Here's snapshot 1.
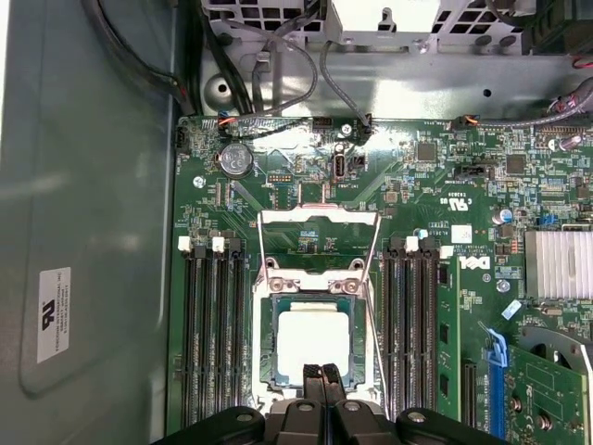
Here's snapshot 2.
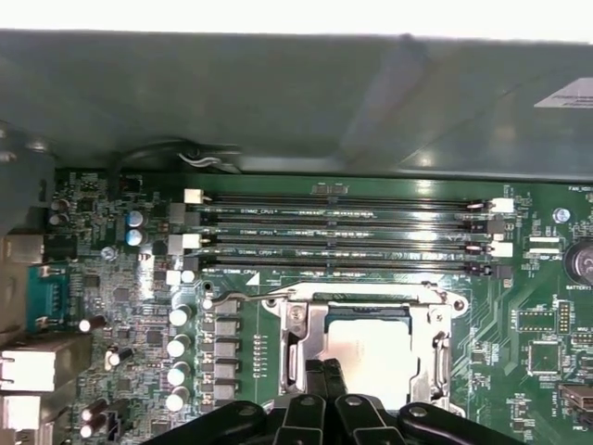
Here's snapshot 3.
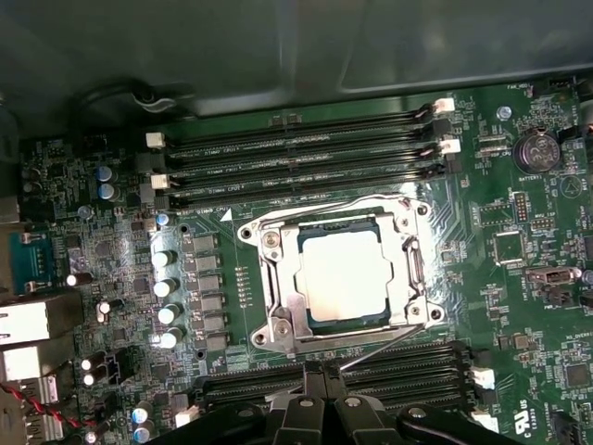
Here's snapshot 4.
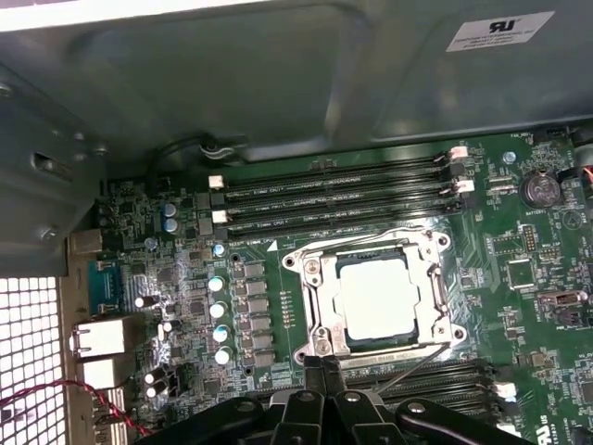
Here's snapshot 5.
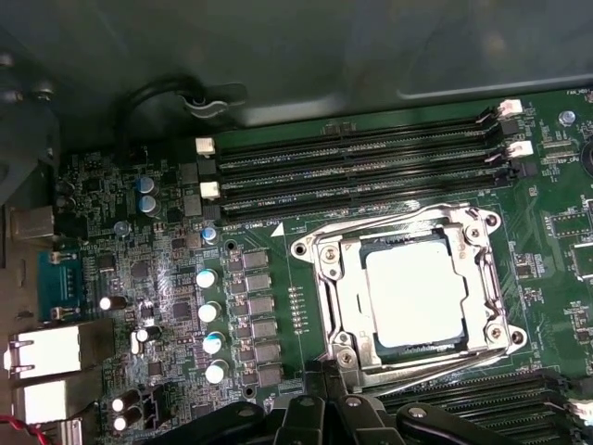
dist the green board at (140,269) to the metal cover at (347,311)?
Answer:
approximately 97mm
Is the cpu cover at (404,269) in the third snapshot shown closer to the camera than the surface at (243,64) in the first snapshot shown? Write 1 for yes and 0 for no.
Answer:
1
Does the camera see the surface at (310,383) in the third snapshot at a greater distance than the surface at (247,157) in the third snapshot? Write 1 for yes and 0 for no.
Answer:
0
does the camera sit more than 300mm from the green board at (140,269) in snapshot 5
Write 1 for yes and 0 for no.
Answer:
0
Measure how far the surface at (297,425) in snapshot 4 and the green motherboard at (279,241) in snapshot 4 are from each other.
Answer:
approximately 137mm
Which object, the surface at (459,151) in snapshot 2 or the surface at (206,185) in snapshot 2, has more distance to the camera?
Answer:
the surface at (206,185) in snapshot 2
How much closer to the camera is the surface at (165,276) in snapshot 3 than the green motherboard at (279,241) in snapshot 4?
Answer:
31mm
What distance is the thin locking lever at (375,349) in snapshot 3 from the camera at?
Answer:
approximately 193mm
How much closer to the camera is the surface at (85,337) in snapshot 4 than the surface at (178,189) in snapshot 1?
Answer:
51mm
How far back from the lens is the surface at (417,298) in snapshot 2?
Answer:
approximately 181mm
